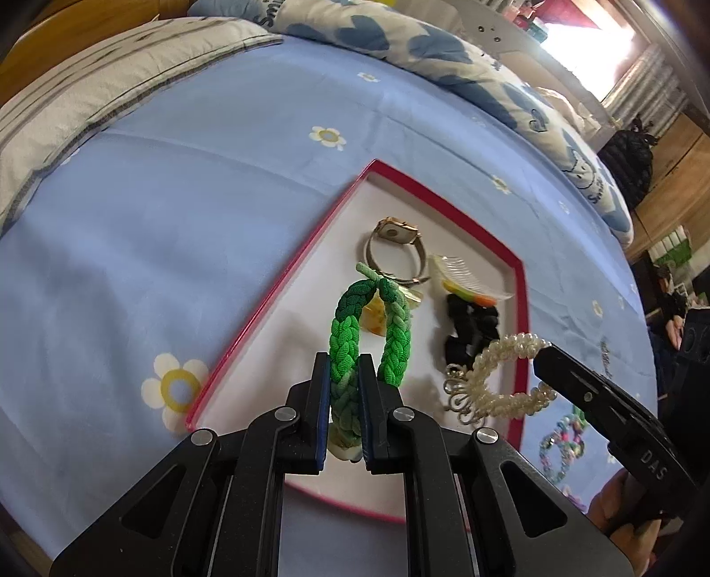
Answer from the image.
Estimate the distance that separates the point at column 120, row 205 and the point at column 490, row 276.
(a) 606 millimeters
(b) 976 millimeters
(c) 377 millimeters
(c) 377 millimeters
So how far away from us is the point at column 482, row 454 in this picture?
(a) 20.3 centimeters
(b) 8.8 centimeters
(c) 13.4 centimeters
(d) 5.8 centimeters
(d) 5.8 centimeters
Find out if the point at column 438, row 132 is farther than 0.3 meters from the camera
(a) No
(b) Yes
(b) Yes
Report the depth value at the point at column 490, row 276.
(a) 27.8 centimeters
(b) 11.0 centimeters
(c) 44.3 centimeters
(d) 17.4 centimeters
(a) 27.8 centimeters
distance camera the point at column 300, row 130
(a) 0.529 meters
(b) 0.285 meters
(b) 0.285 meters
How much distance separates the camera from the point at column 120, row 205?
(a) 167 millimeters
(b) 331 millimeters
(a) 167 millimeters
